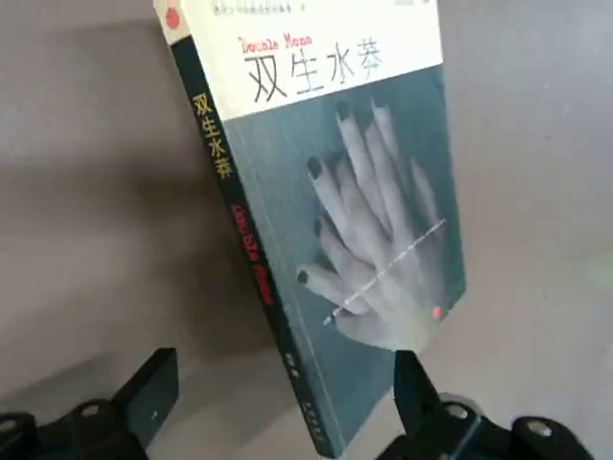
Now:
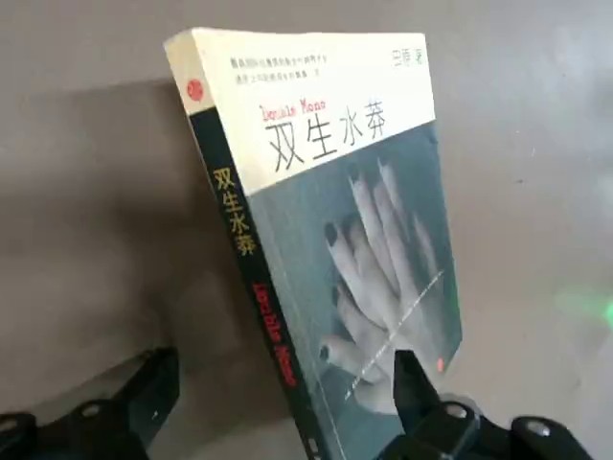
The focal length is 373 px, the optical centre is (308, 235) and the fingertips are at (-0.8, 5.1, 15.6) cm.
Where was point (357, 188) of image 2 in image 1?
[346, 126]
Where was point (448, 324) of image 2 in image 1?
[449, 272]
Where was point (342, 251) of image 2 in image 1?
[327, 186]
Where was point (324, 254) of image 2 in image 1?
[306, 186]
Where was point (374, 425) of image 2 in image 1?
[358, 355]
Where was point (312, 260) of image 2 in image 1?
[293, 191]
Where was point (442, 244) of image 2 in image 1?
[445, 194]
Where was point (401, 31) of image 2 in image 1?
out of view
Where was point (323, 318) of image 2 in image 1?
[302, 246]
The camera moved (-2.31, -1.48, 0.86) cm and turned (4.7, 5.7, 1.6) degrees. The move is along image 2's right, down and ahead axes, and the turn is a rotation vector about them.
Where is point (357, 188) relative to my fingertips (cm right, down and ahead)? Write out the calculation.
Match in image 1: (346, 126)
Lens distortion: small
Without the rotation = (346, 126) rotated by (-4.7, -5.7, -1.6) degrees = (306, 158)
Shift in x = 306 - 357 = -51 px
Pixels from centre = 306 - 308 = -2 px
Depth = (focal length * move right - pixels from centre * move ahead) / shift = (373 * (-2.31) - (-2) * 0.86) / (-51) = (-861.63 - (-1.72)) / (-51) = -859.91 / (-51) = 16.9 cm
Right of the camera = (x - centre x) * depth / focal length = (357 - 308) * 16.9 / 373 = 2.2 cm
Down from the camera = (y - centre y) * depth / focal length = (188 - 235) * 16.9 / 373 = -2.1 cm
Offset = (right, down, depth) - fingertips = (2.2, -2.1, 16.9) - (-0.8, 5.1, 15.6) = (3.0, -7.2, 1.3) cm
Would closing now pinch that exact spot? no
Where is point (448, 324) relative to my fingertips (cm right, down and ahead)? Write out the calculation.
Match in image 1: (449, 272)
Lens distortion: small
Without the rotation = (449, 272) rotated by (-4.7, -5.7, -1.6) degrees = (411, 298)
Shift in x = 411 - 448 = -37 px
Pixels from centre = 411 - 308 = 103 px
Depth = (focal length * move right - pixels from centre * move ahead) / shift = (373 * (-2.31) - 103 * 0.86) / (-37) = (-861.63 - 88.58) / (-37) = -950.21 / (-37) = 25.7 cm
Right of the camera = (x - centre x) * depth / focal length = (448 - 308) * 25.7 / 373 = 9.6 cm
Down from the camera = (y - centre y) * depth / focal length = (324 - 235) * 25.7 / 373 = 6.1 cm
Offset = (right, down, depth) - fingertips = (9.6, 6.1, 25.7) - (-0.8, 5.1, 15.6) = (10.4, 1.0, 10.1) cm
Would closing now pinch that exact spot? no
